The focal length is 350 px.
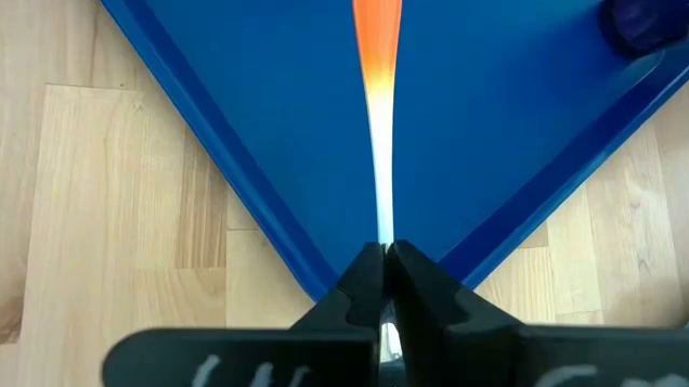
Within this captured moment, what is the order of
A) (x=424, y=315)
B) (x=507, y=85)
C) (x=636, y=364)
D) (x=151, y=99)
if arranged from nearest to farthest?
1. (x=636, y=364)
2. (x=424, y=315)
3. (x=151, y=99)
4. (x=507, y=85)

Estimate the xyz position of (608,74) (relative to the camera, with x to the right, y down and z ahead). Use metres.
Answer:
(0.230, -0.104, 0.298)

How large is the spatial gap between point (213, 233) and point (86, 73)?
11.5 centimetres

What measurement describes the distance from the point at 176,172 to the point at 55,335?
99 mm

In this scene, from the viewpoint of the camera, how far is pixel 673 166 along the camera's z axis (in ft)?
1.031

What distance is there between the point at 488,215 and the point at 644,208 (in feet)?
0.534

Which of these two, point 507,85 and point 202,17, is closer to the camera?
point 202,17

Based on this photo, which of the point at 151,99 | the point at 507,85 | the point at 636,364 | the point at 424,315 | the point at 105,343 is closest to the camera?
the point at 636,364

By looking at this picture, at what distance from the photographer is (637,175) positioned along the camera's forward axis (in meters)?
0.300

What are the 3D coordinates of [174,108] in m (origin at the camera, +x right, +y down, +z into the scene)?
(-0.100, -0.050, 0.205)

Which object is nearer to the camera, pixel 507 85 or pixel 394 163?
pixel 394 163

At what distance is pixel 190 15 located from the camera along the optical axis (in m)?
0.213

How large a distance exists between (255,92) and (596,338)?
21.4 cm

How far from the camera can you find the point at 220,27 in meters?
0.216

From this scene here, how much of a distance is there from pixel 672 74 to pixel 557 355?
39.7 centimetres

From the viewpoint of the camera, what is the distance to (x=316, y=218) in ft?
0.708

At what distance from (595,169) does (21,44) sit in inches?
15.03

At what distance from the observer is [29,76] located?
0.188 meters

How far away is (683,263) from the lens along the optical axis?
0.975 feet

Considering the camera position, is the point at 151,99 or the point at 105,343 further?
the point at 151,99

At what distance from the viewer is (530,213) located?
9.58 inches

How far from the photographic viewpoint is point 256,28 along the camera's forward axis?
22.2 centimetres

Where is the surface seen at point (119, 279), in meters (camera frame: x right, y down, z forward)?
(-0.119, 0.045, 0.183)
